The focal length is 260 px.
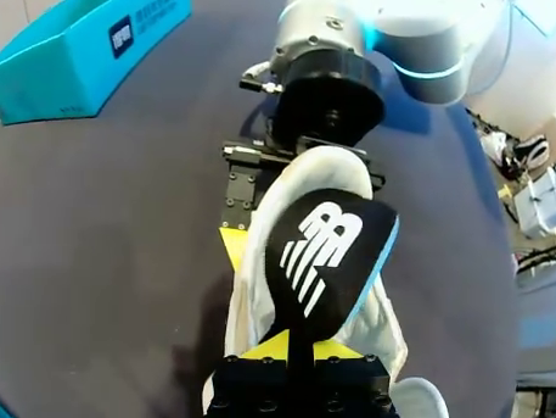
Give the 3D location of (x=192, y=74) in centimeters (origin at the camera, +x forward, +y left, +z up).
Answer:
(32.8, 12.8, 19.8)

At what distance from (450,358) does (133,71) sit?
0.586 m

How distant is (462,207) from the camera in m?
0.292

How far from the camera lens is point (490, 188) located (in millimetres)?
328

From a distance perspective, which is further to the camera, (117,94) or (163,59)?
(163,59)

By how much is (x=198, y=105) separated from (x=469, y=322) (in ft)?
1.392

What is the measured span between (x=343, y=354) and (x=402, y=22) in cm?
27.9

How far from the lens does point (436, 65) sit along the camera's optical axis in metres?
0.214

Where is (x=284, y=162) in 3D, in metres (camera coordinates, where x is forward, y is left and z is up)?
(0.196, -0.004, 0.036)

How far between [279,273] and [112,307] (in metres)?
0.173

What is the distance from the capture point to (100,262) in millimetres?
198

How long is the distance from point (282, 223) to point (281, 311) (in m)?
0.043

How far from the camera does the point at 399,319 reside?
213 mm

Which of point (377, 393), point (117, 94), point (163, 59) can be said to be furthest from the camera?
point (163, 59)

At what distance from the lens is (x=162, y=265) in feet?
0.684

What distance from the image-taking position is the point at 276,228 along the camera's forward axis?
5.07 inches

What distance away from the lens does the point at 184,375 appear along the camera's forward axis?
0.553ft

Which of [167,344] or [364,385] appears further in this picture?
[167,344]

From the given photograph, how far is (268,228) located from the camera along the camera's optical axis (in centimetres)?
12.8

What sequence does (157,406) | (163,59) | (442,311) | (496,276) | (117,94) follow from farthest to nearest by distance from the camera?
1. (163,59)
2. (117,94)
3. (496,276)
4. (442,311)
5. (157,406)

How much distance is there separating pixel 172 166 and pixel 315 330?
22.4cm

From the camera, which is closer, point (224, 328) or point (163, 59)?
point (224, 328)

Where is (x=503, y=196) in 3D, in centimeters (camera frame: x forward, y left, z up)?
(147.6, -178.4, 15.1)
